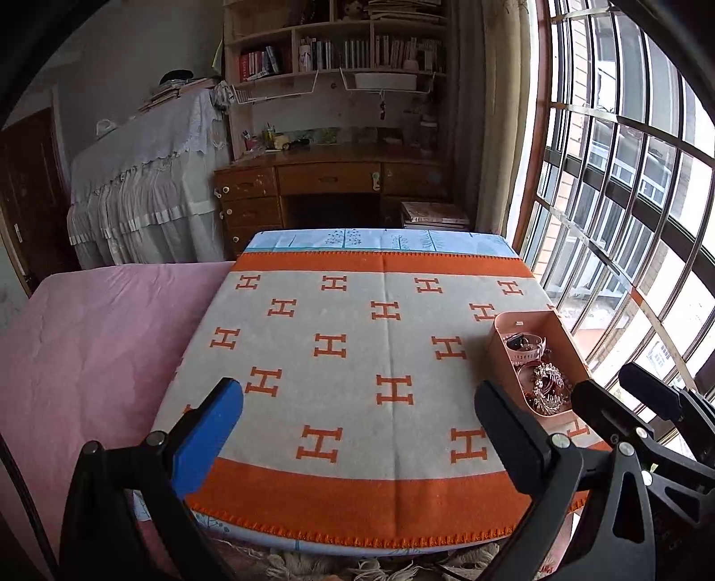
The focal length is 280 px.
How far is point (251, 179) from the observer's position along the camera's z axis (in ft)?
3.89

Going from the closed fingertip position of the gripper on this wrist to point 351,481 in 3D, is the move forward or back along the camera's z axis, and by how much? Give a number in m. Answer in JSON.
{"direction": "forward", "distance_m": 0.119}

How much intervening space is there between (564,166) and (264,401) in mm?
1071

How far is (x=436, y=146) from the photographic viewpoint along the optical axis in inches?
49.17

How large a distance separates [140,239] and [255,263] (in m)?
1.30

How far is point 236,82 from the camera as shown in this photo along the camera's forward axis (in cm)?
104.5

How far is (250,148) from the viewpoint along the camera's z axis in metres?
1.39

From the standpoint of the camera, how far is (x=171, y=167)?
108.4 centimetres

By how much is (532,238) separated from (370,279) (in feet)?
2.70

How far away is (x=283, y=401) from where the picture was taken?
327 millimetres

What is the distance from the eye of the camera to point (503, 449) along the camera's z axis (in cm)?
7.8

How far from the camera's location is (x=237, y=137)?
50.59 inches

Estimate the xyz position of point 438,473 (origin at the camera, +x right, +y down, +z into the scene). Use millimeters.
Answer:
(91, 186, 249)

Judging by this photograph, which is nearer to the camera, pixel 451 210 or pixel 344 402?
pixel 344 402

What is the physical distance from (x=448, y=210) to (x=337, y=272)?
0.74 m

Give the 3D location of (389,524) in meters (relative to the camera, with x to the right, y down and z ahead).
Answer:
(0.034, 0.223, 0.208)

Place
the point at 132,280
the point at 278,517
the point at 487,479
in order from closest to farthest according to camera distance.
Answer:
1. the point at 278,517
2. the point at 487,479
3. the point at 132,280

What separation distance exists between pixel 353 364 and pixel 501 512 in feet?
0.90

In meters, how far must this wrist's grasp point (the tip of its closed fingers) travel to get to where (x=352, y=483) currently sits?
0.20

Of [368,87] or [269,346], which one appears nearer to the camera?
[269,346]

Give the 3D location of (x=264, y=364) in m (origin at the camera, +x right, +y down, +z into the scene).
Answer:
(-0.130, 0.088, 0.370)

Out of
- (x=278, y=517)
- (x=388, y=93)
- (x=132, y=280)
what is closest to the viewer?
(x=278, y=517)

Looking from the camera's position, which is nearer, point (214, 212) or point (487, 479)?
point (487, 479)

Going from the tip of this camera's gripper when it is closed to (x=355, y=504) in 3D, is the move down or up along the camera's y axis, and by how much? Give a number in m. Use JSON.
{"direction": "down", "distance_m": 0.173}

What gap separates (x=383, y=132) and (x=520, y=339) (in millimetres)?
1563

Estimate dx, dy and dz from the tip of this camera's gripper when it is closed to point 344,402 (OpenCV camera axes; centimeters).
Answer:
(-1.4, 8.8, 19.5)

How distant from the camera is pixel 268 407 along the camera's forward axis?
0.32 m
